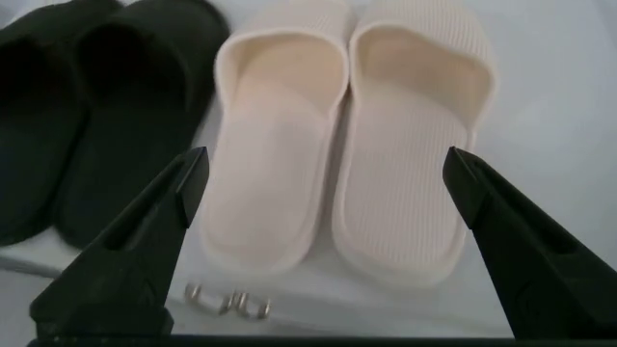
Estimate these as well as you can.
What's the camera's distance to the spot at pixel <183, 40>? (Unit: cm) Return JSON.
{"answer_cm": 25.1}

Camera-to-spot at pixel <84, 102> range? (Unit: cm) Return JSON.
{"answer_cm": 30.6}

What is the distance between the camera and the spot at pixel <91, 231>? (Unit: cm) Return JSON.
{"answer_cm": 26.7}

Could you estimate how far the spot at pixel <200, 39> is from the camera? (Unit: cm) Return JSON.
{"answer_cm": 26.9}

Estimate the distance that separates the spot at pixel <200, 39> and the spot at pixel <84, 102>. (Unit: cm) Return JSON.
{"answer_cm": 14.0}

